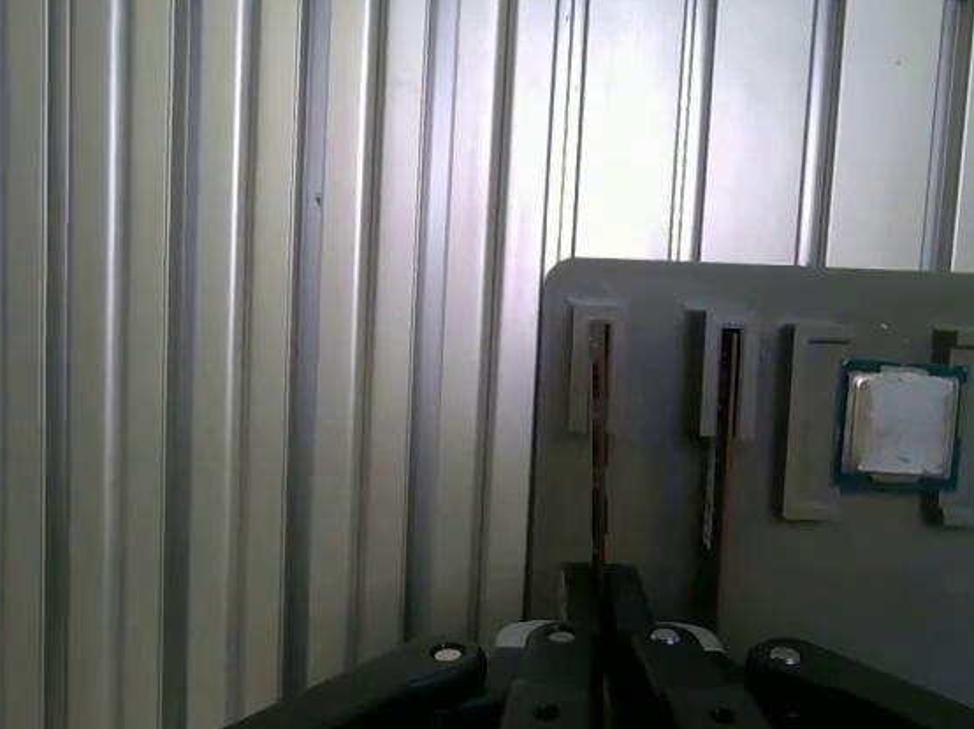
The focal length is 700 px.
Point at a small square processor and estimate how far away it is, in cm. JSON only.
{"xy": [895, 433], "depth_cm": 20.0}
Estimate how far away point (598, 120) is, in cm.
21.6
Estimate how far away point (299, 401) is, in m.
0.225
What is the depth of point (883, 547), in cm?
21.4
